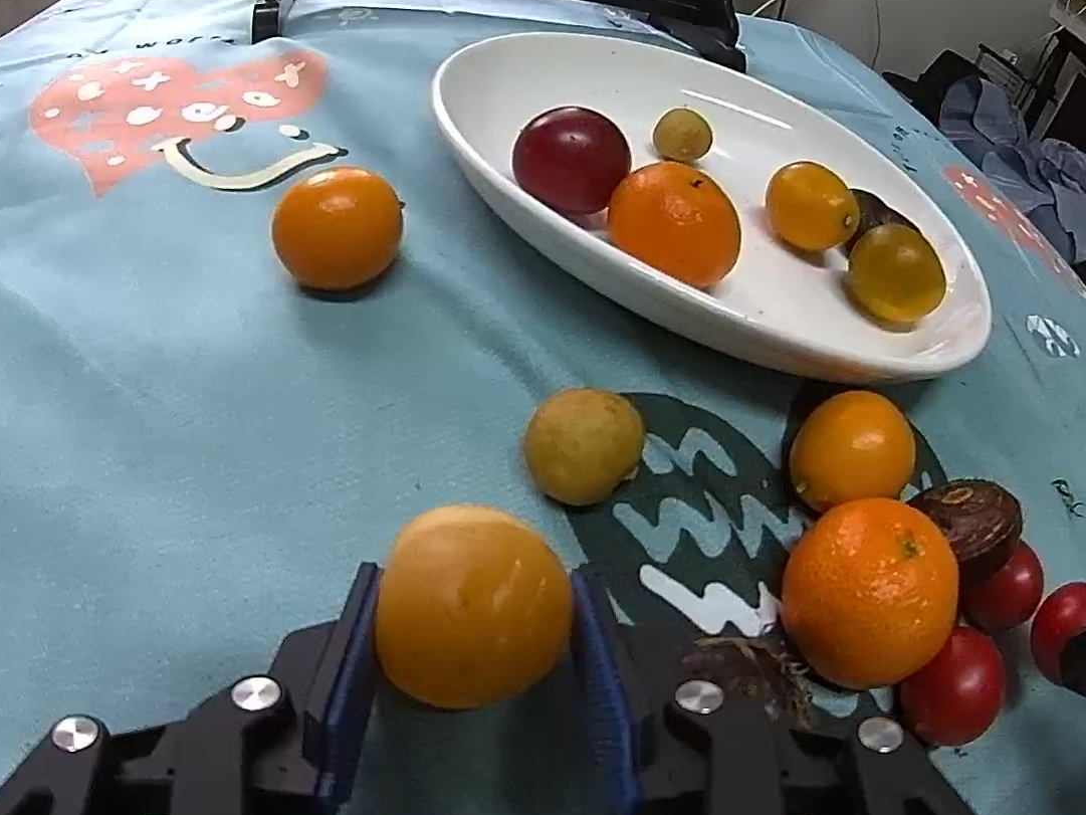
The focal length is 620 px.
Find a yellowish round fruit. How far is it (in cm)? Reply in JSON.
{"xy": [584, 445], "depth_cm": 13.6}
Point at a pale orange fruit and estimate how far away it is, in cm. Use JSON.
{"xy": [473, 606], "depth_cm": 9.7}
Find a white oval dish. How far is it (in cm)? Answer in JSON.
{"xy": [687, 328], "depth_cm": 16.1}
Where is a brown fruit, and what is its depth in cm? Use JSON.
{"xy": [968, 526], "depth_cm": 12.3}
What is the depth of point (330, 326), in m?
0.172
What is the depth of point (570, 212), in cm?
19.7
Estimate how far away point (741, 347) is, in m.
0.157
